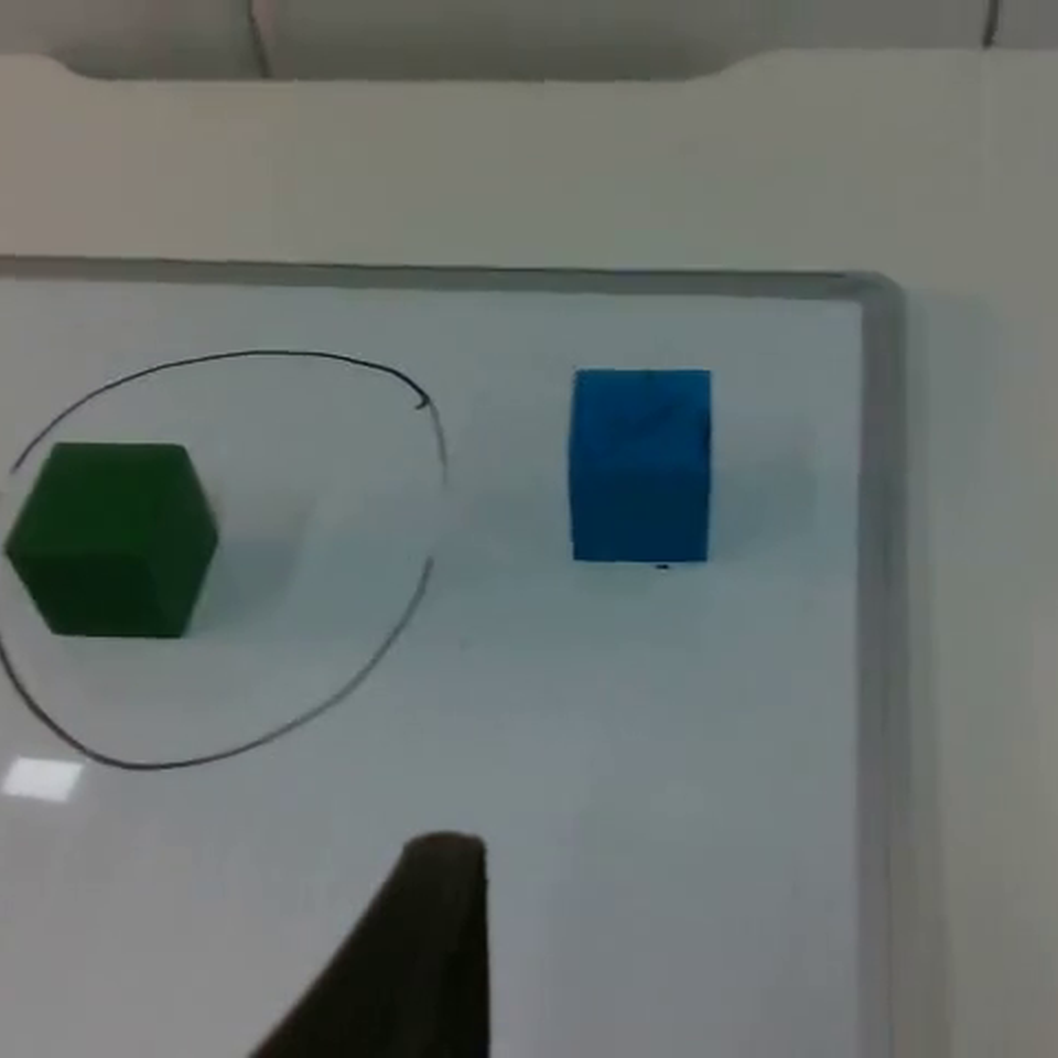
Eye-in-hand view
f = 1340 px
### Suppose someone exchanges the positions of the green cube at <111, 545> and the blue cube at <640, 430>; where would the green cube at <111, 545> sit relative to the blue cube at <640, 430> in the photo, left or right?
right

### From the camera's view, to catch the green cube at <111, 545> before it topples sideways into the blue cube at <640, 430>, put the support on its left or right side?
right

